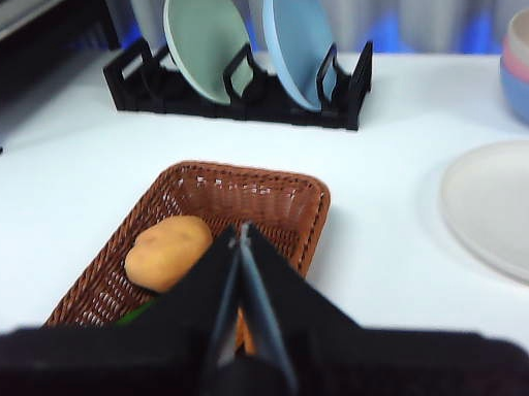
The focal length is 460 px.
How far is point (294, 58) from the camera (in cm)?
62.7
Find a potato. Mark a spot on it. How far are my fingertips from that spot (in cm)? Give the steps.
Where the fingertips would meet: pixel (244, 258), depth ~ 12.3 cm
Potato: pixel (167, 251), depth ~ 41.3 cm
Forward = object depth - fingertip depth = 41.3 - 12.3 = 29.0 cm
Right of the fingertips ~ -6.6 cm
Down from the fingertips ~ 6.3 cm
Total distance = sqrt(forward**2 + right**2 + down**2) = sqrt(29.0**2 + (-6.6)**2 + 6.3**2) = 30.4 cm
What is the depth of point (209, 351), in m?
0.07
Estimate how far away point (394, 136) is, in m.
0.61
